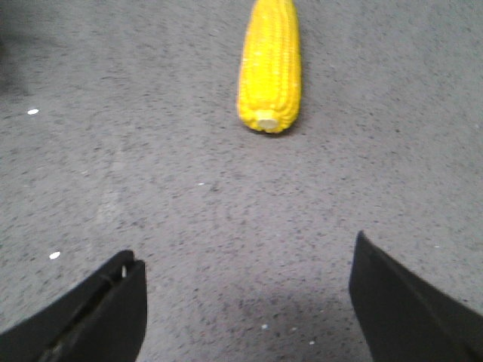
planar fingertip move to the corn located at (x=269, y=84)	Right: 1.9 centimeters, then up: 3.3 centimeters.
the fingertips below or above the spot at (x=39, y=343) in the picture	Above.
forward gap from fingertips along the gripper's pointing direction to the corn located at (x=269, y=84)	19.9 centimeters.
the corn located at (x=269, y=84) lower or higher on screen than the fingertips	Higher.
